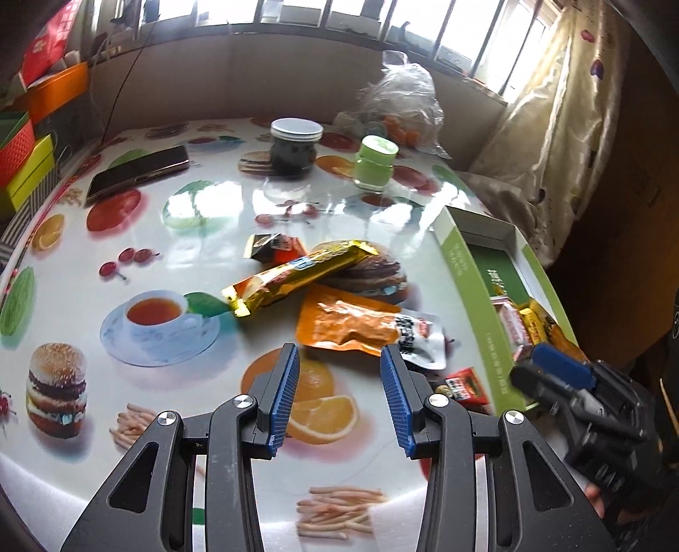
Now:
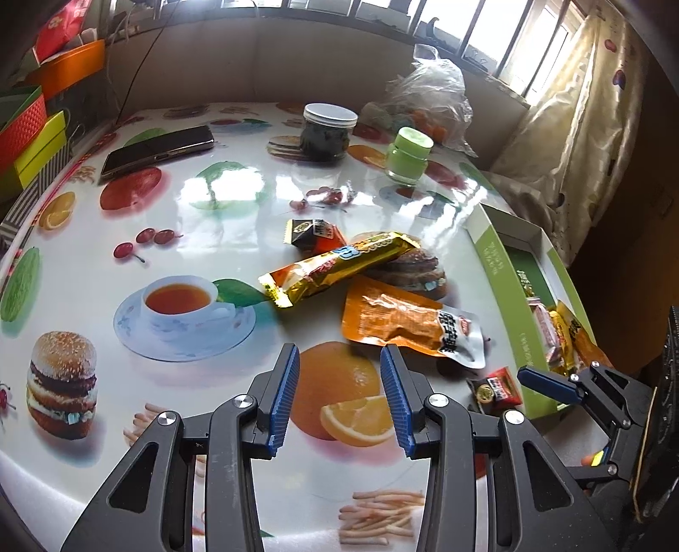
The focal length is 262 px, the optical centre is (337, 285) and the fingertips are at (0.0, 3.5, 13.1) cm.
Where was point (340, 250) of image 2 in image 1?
[296, 261]
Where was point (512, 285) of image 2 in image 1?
[476, 286]
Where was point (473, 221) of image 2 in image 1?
[439, 223]
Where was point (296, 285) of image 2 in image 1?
[253, 295]
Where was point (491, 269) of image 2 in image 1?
[456, 270]
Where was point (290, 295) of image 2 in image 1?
[248, 305]
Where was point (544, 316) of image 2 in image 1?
[511, 315]
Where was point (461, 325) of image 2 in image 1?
[419, 327]
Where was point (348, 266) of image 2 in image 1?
[304, 276]
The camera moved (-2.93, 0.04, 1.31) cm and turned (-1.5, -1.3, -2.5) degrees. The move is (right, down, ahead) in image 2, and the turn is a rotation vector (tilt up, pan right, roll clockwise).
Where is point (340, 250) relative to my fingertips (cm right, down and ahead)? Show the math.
Same point in image 1: (296, 261)
Lens distortion: small
With the camera's turn undone = (296, 261) rotated by (1.5, 1.3, 2.5) degrees = (303, 253)
Parallax in x = 303 - 340 = -37 px
Pixels from centre = 303 - 337 = -34 px
Depth = (focal length * move right - pixels from centre * move ahead) / parallax = (262 * (-2.93) - (-34) * 1.31) / (-37) = (-767.66 - (-44.54)) / (-37) = -723.12 / (-37) = 19.5 cm
Right of the camera = (x - centre x) * depth / focal length = (340 - 337) * 19.5 / 262 = 0.2 cm
Down from the camera = (y - centre y) * depth / focal length = (250 - 285) * 19.5 / 262 = -2.6 cm
From the fingertips = (right, down, depth) - fingertips = (0.2, -2.6, 19.5) - (0.0, 3.5, 13.1) = (0.2, -6.1, 6.4) cm
Between the fingers? no
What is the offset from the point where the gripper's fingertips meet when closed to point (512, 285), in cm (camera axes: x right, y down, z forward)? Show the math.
Same point in image 1: (476, 286)
Lens distortion: too large to triangulate
Depth by eye ≈ 21.3 cm
Right of the camera ≈ 16.9 cm
Down from the camera ≈ 0.0 cm
From the fingertips = (right, down, depth) - fingertips = (16.9, 0.0, 21.3) - (0.0, 3.5, 13.1) = (16.9, -3.5, 8.2) cm
Between the fingers? no
